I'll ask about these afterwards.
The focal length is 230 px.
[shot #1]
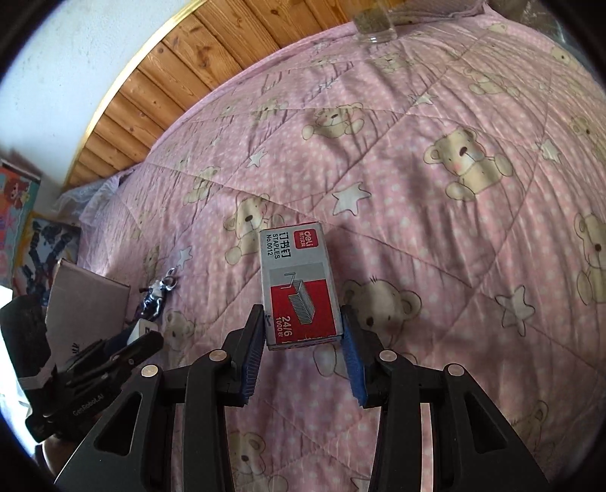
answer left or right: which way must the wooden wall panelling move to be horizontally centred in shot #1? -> right
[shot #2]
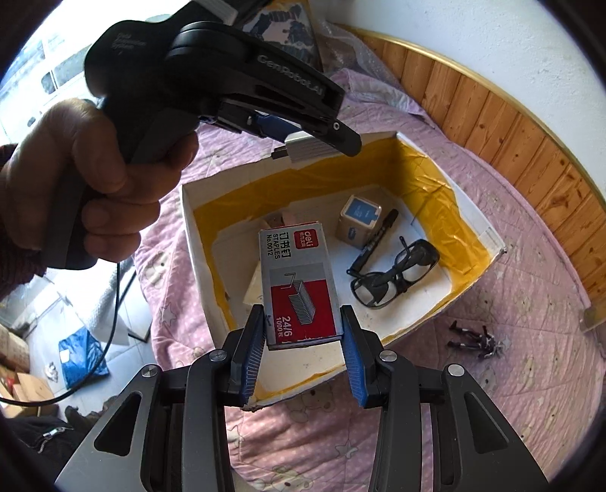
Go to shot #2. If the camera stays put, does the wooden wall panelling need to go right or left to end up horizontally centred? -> left
